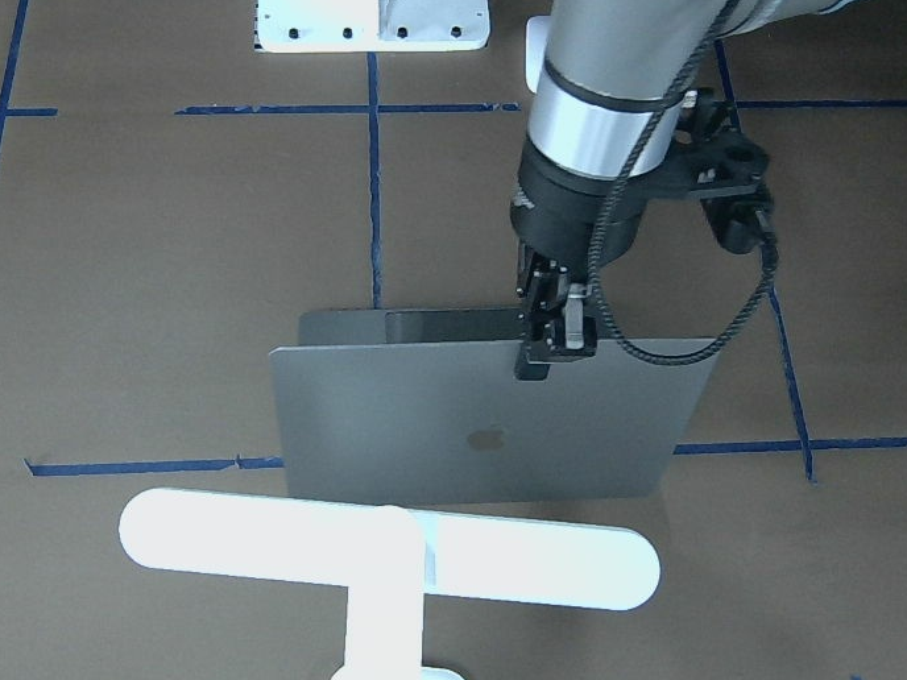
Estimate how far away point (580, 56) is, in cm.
42.2
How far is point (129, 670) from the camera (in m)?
0.753
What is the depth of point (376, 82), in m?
1.014
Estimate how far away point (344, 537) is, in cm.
46.7
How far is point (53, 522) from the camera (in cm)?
80.0
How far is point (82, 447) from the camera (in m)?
0.827
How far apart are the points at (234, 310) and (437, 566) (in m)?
0.493
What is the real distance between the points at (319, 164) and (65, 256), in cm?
27.3
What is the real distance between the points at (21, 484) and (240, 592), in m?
0.223
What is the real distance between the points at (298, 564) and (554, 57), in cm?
28.2
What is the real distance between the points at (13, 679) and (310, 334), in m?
0.387
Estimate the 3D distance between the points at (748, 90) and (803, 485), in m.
0.458
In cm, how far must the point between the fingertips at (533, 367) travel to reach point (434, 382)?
6.9
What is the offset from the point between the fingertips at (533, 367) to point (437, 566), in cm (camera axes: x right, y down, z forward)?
-6.5, 9.9, -16.0
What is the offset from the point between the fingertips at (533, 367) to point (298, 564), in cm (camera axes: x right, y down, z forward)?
-13.6, 9.8, -16.1
